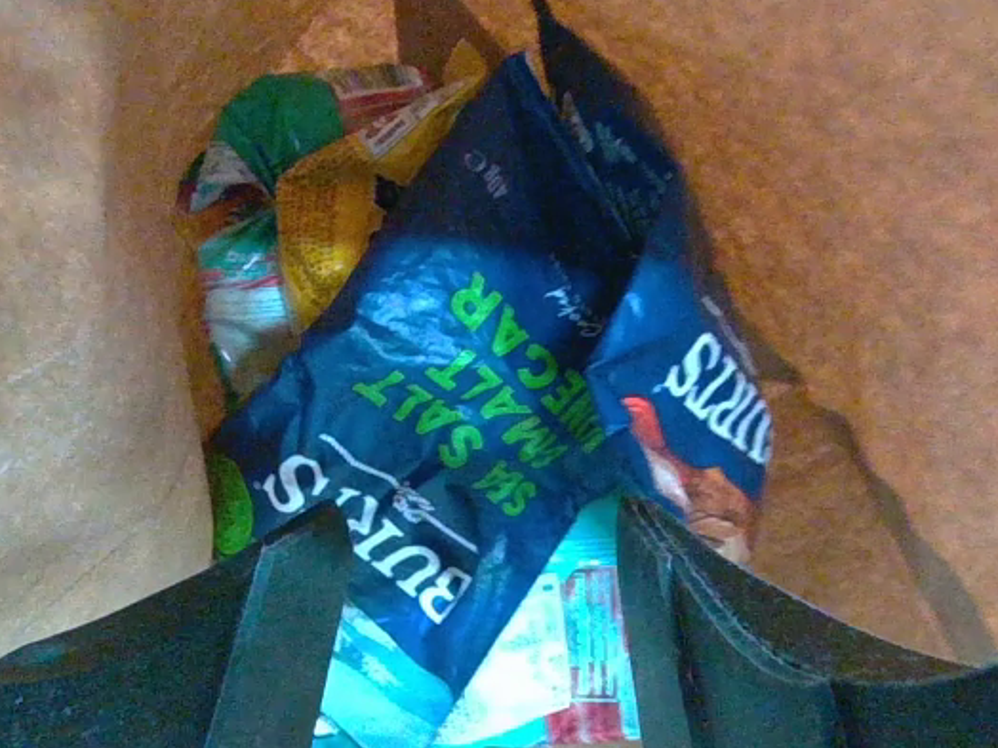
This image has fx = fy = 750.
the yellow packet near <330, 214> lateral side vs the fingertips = left
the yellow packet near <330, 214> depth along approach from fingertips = 0.100 m
